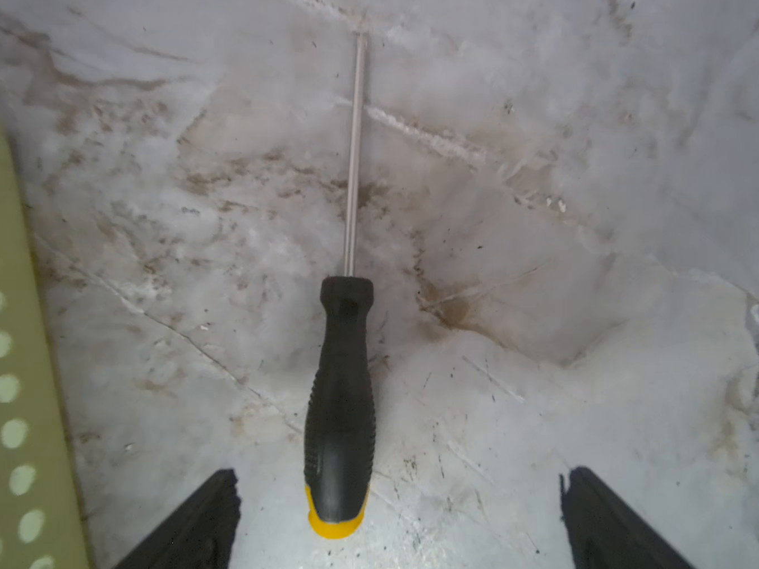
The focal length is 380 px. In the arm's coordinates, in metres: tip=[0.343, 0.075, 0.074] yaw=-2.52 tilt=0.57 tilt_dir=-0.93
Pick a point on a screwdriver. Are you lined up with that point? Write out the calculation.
Screwdriver: at (338, 439)
Going straight down, the gripper lands at: (401, 419)
Error right in the image ~ -0.021 m
Error up in the image ~ 0.002 m
Image right, in the arm's axes = (cos(yaw), sin(yaw)) = (cos(-2.52), sin(-2.52)) = (-0.813, -0.582)
Image up, in the arm's axes = (-sin(yaw), cos(yaw)) = (0.582, -0.813)
Move = error right * image right + error up * image up = -0.021 * (-0.813, -0.582) + 0.002 * (0.582, -0.813) = (0.018, 0.011) m
Target = tip + move = (0.343, 0.075) + (0.018, 0.011) = (0.361, 0.086) m
Length of the move = sqrt(0.018**2 + 0.011**2) = 0.021 m
Lined up (within 0.02 m)? 0.021 >= 0.02, so no
